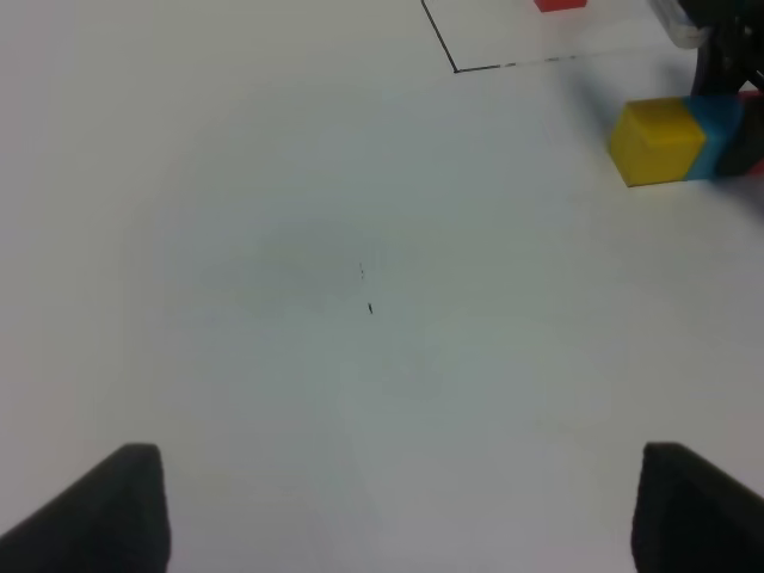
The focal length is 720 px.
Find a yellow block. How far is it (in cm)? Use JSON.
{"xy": [657, 142], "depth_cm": 44.4}
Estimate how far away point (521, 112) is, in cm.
51.1
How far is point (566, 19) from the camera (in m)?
0.576
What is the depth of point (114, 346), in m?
0.386
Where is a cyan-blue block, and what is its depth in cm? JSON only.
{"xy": [718, 114], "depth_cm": 45.8}
